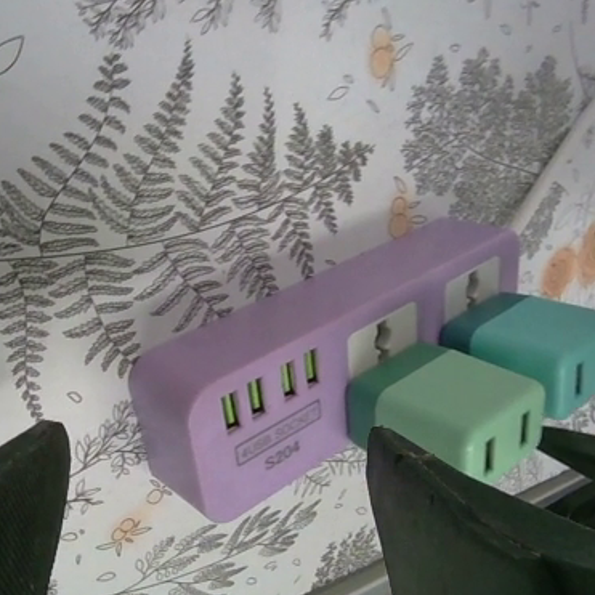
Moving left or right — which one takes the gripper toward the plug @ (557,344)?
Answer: right
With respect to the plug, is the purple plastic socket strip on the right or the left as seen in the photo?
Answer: left
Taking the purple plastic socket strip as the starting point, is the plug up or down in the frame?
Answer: up
